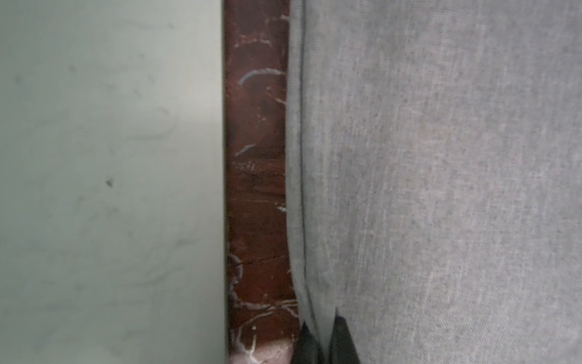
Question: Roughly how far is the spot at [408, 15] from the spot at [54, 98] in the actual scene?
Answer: roughly 10.8 cm

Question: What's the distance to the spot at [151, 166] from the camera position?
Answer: Looks like 8.9 cm.

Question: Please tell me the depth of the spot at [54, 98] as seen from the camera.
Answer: Maybe 8.4 cm.

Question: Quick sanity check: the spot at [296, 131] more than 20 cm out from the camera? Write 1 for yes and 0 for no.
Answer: 0

